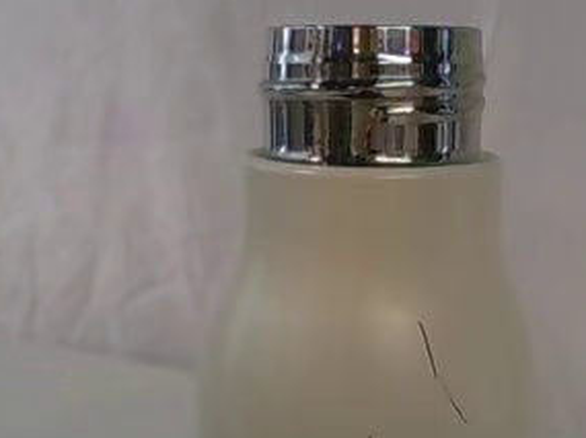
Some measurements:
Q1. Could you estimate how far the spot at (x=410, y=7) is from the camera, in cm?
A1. Estimated at 53.1 cm.

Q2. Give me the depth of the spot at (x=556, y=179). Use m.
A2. Roughly 0.516 m.

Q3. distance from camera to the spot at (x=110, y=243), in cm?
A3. The spot at (x=110, y=243) sits about 64.4 cm away.

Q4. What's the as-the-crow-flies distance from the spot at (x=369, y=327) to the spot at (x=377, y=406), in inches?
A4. Estimated: 0.5 in.

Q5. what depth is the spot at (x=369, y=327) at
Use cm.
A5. Its depth is about 12.5 cm.

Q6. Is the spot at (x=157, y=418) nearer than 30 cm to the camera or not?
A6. No

